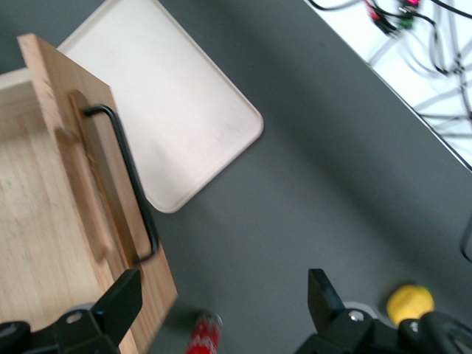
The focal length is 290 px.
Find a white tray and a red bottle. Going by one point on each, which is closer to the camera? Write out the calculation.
White tray: at (189, 122), depth ≈ 55.0 cm
Red bottle: at (205, 337), depth ≈ 48.4 cm
Depths: 48.4 < 55.0
Closer to the camera: red bottle
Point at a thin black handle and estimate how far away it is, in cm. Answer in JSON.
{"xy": [89, 110], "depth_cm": 26.2}
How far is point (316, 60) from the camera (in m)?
0.541
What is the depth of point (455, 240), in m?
0.546
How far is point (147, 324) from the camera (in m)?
0.270
